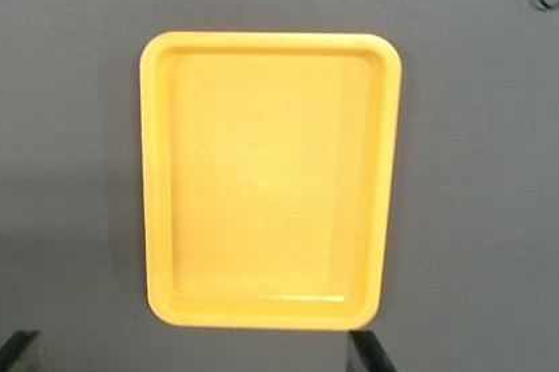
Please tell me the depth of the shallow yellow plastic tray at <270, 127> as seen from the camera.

about 22.5 in

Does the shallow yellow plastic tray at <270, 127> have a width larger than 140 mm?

yes

